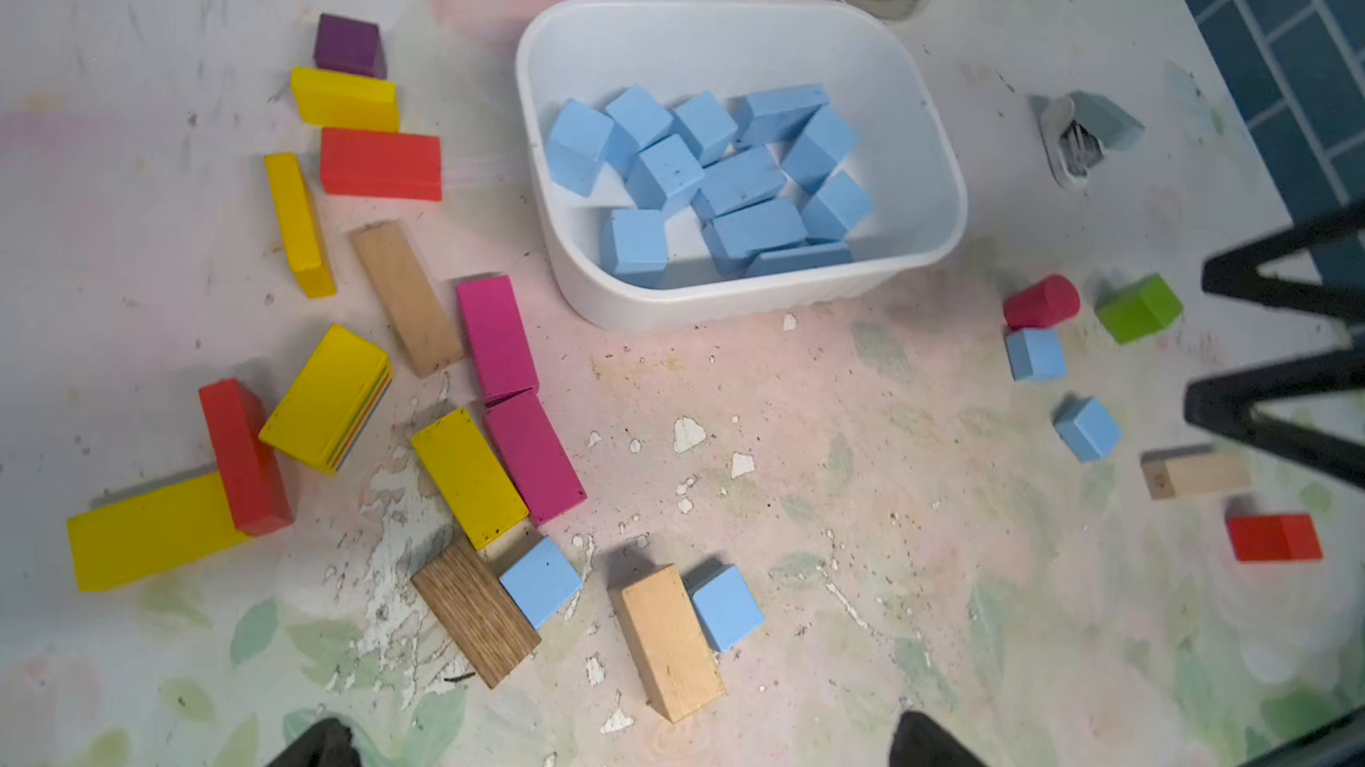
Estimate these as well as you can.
Once the photo is flipped top to bottom, which side of the frame holds the tan wooden block at x=394, y=267, left or right?
left

If you rotated this photo by 180 degrees, would the green block at x=1141, y=308 be the lower of the two, compared with the brown wooden block at x=460, y=588?
yes

Reading across the image the way English is read, which one comes later, the blue cube at x=727, y=608 or the tan wooden block at x=394, y=267?
the blue cube

Which edge of the image, left or right, should be trimmed inward to remove the brown wooden block at x=460, y=588 while keeping the green block at x=1141, y=308?
left

If a card slides sideways across the lens and the brown wooden block at x=460, y=588 is still visible after the green block at x=1141, y=308 is hidden, which side did the card come from, right or left?
right

